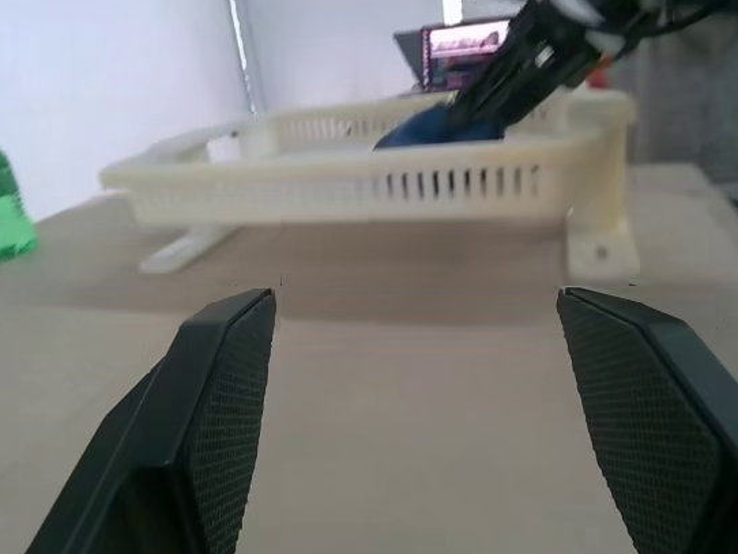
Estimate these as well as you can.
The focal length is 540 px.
point (688, 94) distance from lens (m): 0.929
camera-nearest of point (594, 368) and point (206, 458): point (206, 458)
point (215, 368) distance from lens (m): 0.070
dist point (684, 429) to point (594, 368) (m): 0.026
point (684, 429) range from camera (m): 0.065
point (308, 198) distance from viewpoint (m): 0.325
